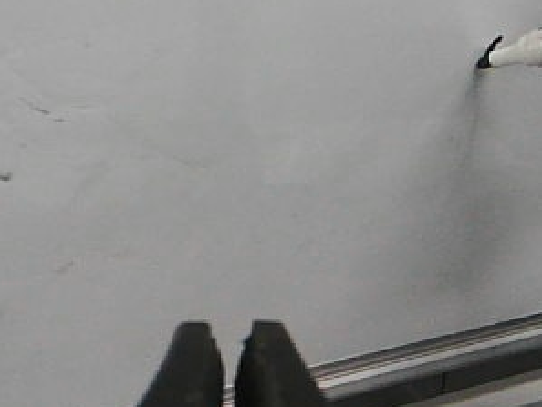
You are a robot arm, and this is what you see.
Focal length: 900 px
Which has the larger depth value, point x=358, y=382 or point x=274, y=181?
Point x=358, y=382
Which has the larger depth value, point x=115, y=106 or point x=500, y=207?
Point x=500, y=207
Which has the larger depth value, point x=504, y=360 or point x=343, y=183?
Point x=504, y=360
